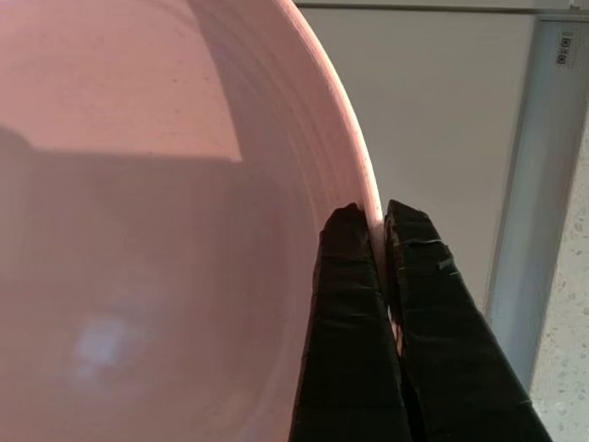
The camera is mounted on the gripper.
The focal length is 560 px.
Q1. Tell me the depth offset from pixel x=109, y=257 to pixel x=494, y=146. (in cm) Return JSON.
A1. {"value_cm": 10.4}

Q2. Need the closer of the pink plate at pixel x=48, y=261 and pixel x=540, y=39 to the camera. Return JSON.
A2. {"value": "pink plate at pixel x=48, y=261"}

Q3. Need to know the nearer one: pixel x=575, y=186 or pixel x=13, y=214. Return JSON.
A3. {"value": "pixel x=13, y=214"}

